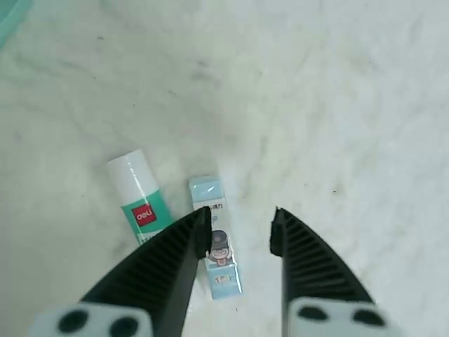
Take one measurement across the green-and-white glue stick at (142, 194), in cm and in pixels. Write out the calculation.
Real span: about 1.9 cm
Edges: (121, 204), (159, 187)
Span in the image = sqrt((159 - 121)^2 + (204 - 187)^2) = 42 px
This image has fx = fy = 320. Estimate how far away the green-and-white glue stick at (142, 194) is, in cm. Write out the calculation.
Distance from the camera = focal length * real span / span in the image = 320 * 1.9 / 42 = 14.5 cm
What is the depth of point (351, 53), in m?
0.161
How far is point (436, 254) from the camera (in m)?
0.179
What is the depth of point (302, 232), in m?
0.115
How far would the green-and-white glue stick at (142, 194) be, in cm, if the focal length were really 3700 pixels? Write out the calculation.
Distance from the camera = focal length * real span / span in the image = 3700 * 1.9 / 42 = 167.4 cm
